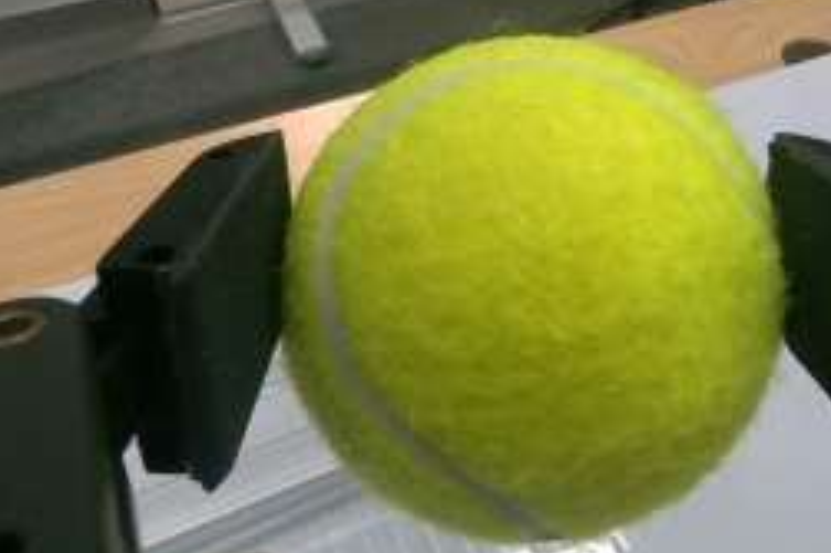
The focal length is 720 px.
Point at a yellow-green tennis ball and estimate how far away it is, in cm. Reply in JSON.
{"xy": [534, 266], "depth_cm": 8.3}
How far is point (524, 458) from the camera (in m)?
0.086
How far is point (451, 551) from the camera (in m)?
0.240
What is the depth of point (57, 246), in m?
0.350
